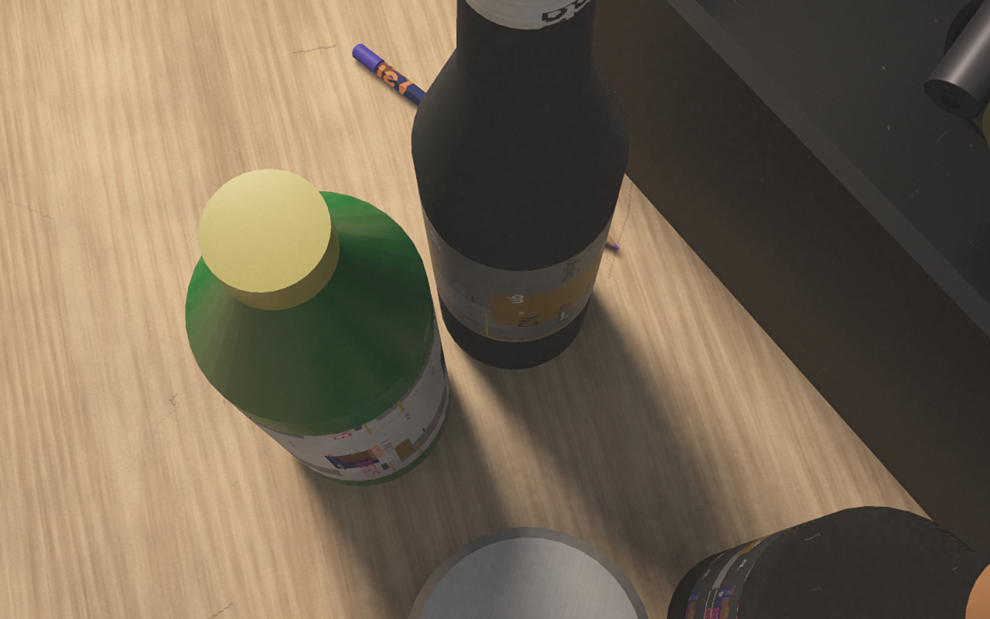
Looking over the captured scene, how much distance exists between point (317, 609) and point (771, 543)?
181 millimetres

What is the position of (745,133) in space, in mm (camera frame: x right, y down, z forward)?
(80, -56, 319)

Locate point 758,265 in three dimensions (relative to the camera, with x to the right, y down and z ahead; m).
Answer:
(0.097, -0.016, 0.370)

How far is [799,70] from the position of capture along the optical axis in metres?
0.434

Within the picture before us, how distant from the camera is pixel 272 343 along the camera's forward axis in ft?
0.813

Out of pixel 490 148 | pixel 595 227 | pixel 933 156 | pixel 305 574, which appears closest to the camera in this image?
pixel 490 148

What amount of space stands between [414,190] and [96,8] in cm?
17.0

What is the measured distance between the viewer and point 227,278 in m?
0.223

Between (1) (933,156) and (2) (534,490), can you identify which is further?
(1) (933,156)

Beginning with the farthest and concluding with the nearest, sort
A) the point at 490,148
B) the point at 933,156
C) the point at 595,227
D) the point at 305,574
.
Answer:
the point at 933,156 > the point at 305,574 > the point at 595,227 > the point at 490,148

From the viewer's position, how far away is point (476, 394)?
1.295 ft

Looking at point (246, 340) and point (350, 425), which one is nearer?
point (246, 340)

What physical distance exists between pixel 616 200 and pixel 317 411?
101mm

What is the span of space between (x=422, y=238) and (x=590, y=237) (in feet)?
0.468

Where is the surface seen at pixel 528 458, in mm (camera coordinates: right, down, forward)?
(13, 57, 387)

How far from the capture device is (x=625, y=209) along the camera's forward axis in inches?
16.47

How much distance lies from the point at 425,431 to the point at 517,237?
10.8cm

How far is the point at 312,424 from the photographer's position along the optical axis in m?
0.269

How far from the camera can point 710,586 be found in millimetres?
305

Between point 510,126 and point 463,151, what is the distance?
1.8 centimetres

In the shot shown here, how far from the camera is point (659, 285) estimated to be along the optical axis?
16.06 inches

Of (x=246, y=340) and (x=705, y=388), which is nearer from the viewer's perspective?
(x=246, y=340)

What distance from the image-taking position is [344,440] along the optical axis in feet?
0.968
